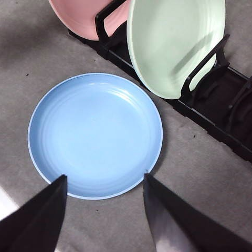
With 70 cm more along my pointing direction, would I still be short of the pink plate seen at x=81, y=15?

No.

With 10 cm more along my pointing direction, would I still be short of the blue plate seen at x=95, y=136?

Yes.

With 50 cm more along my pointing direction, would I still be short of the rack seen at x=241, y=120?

No.

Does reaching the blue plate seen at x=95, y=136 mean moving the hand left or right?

Left.

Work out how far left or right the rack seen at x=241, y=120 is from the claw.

20.9 cm right.

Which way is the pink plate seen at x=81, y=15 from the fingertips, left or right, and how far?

3.8 cm left.

